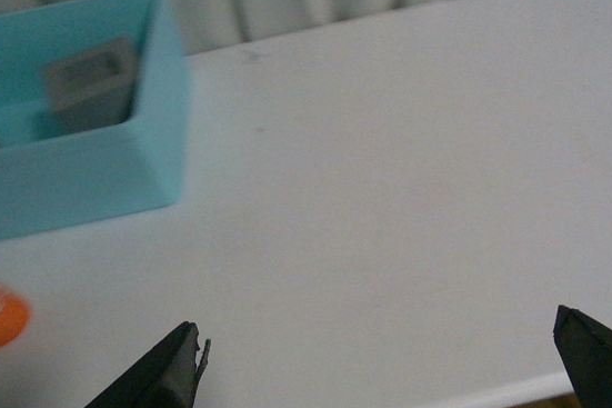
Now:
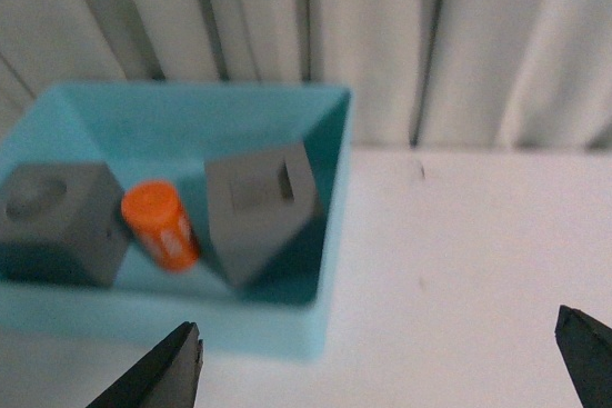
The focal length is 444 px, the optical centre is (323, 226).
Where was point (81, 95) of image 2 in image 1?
out of view
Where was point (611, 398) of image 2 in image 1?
on the gripper
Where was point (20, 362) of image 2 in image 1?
out of view
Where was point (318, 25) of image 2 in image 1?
out of view
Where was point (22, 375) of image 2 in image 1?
out of view
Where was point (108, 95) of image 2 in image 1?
out of view
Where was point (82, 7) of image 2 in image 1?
out of view
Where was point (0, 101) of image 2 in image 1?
out of view
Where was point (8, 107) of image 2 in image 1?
out of view
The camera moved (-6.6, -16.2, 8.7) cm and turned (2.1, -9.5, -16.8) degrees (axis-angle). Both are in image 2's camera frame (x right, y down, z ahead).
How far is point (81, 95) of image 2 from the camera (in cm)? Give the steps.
In image 1: out of view, so can't triangulate
Estimated depth ≈ 45.1 cm
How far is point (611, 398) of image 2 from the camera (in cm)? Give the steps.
In image 1: it moves with the camera, so can't triangulate
Estimated depth ≈ 8.3 cm
